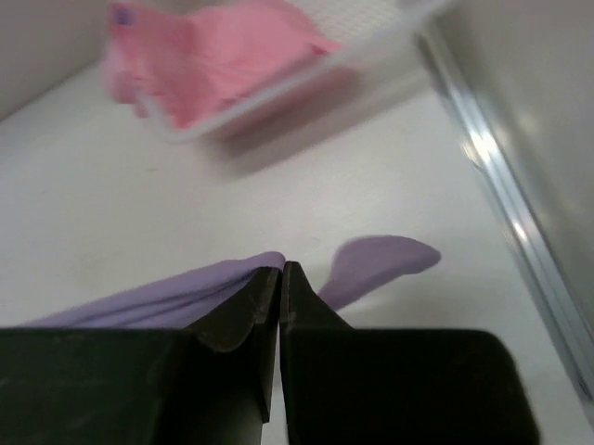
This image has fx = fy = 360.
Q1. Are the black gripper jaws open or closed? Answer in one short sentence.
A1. The gripper jaws are closed.

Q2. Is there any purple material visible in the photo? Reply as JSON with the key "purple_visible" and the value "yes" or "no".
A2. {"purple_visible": "yes"}

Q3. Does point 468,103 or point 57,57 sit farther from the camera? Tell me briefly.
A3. Looks like point 57,57.

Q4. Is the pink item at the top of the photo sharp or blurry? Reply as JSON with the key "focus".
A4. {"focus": "blurry"}

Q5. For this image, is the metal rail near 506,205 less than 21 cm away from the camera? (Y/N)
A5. N.

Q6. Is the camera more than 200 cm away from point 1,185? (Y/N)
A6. N.

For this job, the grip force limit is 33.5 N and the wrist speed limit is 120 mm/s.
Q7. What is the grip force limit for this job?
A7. 33.5 N

